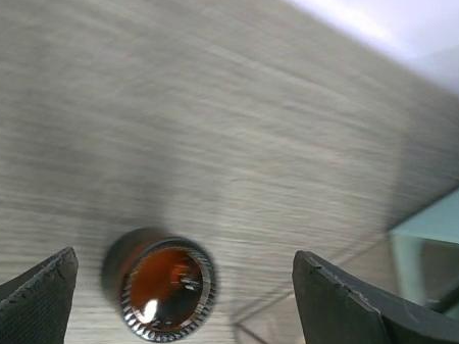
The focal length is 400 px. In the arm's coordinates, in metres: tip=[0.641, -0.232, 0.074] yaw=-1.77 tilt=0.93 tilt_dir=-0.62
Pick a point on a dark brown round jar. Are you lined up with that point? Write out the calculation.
Dark brown round jar: at (161, 285)
Spot straight below the gripper: (156, 248)
Offset right in the picture ≈ 0.005 m
Offset up in the picture ≈ -0.017 m
Picture right, in the arm's axes = (cos(yaw), sin(yaw)) = (cos(-1.77), sin(-1.77)) = (-0.198, -0.980)
Picture up, in the arm's axes = (-sin(yaw), cos(yaw)) = (0.980, -0.198)
Move = offset right · picture right + offset up · picture up = 0.005 · (-0.198, -0.980) + (-0.017) · (0.980, -0.198) = (-0.018, -0.002) m
Goal = tip + move = (0.641, -0.232) + (-0.018, -0.002) = (0.623, -0.234) m
Length of the move = √((-0.018)² + (-0.002)²) = 0.018 m
Lined up (within 0.02 m)? 0.018 < 0.02, so yes
